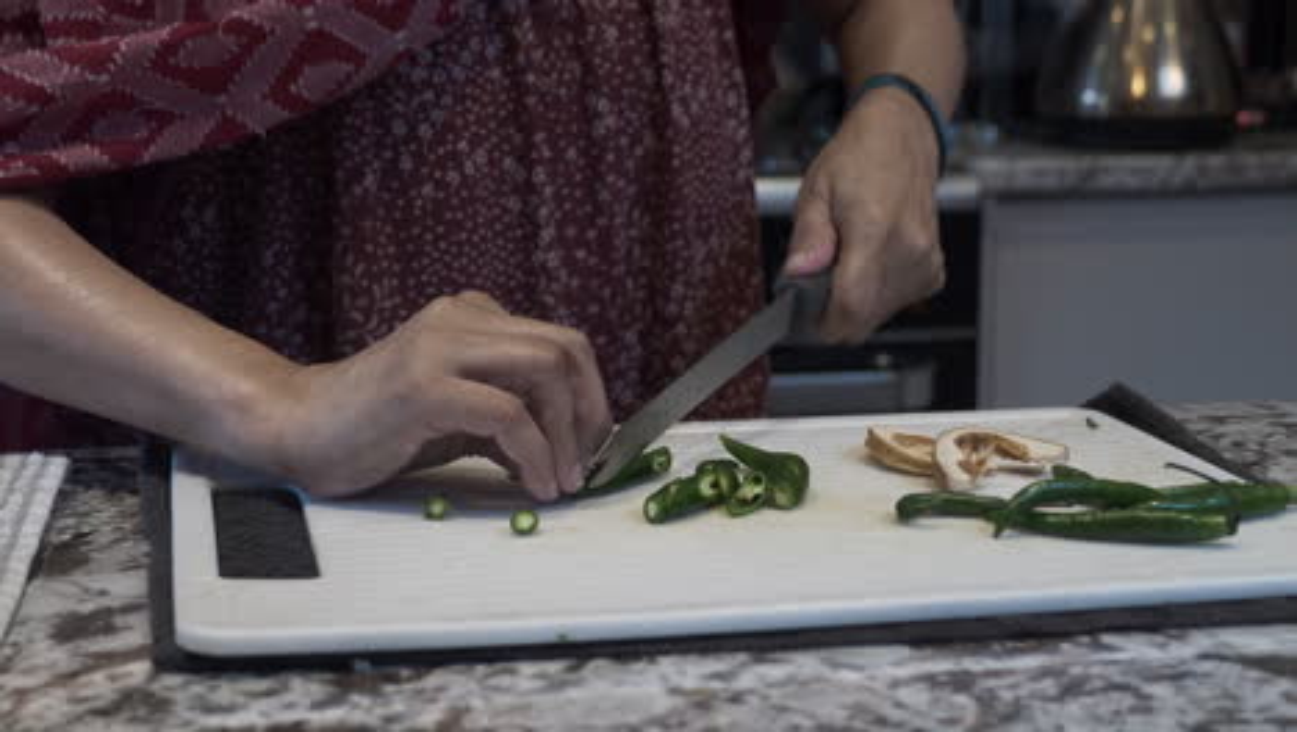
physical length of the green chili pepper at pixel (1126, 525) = 9.5 cm
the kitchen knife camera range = 125.3 cm
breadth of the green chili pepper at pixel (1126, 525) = 1.4 cm
